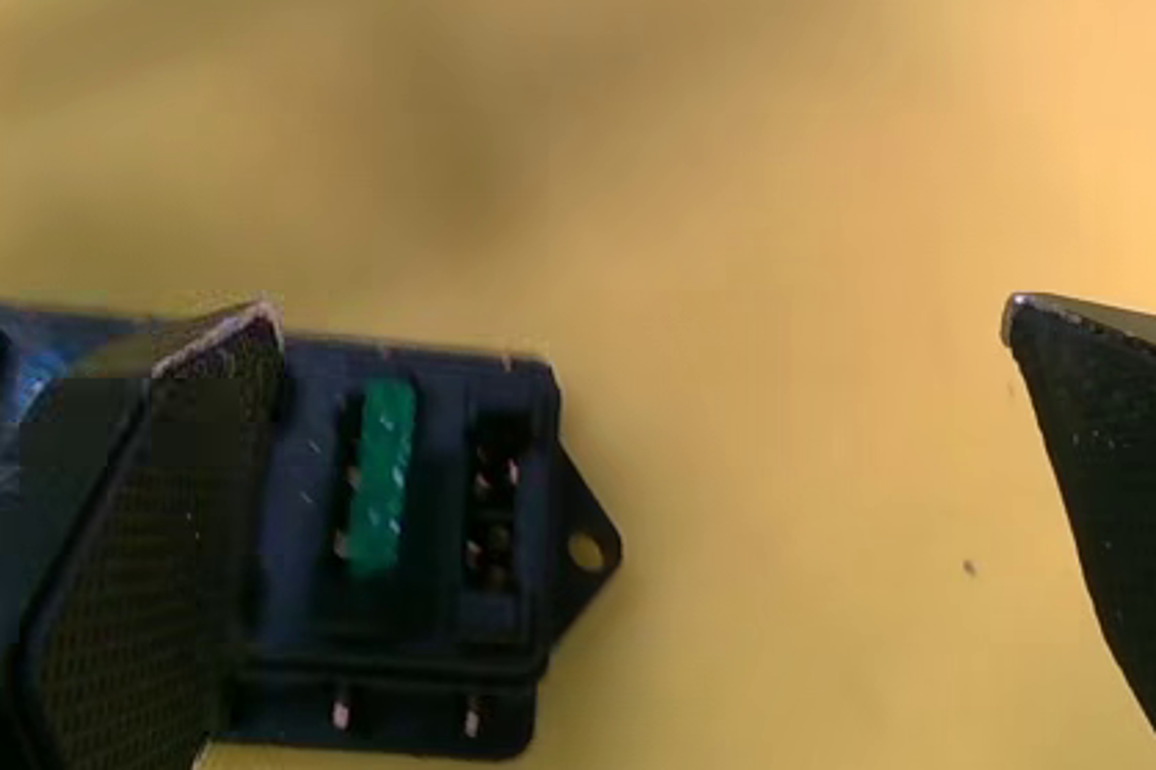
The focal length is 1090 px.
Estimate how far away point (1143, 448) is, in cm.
8.2
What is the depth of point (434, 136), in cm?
17.2
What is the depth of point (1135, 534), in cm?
8.3
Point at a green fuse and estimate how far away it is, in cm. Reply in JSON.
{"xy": [387, 423], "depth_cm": 12.4}
